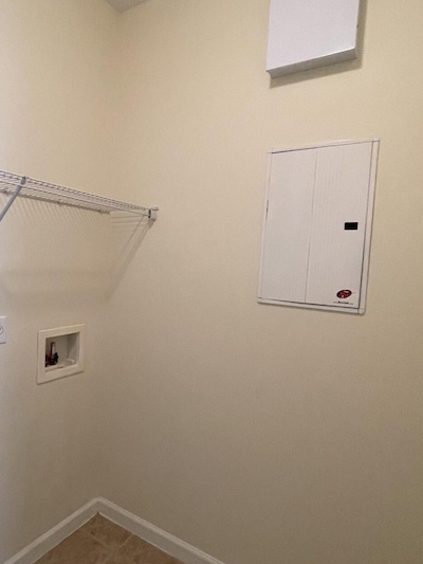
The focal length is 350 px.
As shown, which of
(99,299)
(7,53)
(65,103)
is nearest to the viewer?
(7,53)

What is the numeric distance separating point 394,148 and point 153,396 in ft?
4.71

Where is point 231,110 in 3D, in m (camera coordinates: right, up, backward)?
(0.07, 0.74, -1.54)

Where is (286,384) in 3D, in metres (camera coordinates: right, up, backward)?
(0.28, -0.41, -1.46)

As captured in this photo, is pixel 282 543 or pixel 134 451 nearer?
pixel 282 543

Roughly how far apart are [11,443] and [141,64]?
1896 millimetres

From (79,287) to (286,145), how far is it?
1135mm

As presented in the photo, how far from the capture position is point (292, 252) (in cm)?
143

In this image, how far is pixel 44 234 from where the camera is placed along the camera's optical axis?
147cm

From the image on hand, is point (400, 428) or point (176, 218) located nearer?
point (400, 428)

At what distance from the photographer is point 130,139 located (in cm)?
177

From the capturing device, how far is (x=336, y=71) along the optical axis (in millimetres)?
1362

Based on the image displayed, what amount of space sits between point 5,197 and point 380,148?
1.40 m

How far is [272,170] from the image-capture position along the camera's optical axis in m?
1.46

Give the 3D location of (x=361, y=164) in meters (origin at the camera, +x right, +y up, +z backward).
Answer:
(0.51, 0.41, -1.33)

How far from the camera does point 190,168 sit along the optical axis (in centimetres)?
162

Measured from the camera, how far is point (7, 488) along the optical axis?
1.38m

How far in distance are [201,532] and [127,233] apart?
1.49 meters

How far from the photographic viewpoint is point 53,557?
1557 millimetres

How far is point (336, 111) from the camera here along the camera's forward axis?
4.48 ft

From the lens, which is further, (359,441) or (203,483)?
(203,483)

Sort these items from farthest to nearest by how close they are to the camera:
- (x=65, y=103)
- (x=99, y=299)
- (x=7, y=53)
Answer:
(x=99, y=299) > (x=65, y=103) > (x=7, y=53)

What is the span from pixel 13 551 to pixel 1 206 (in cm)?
150
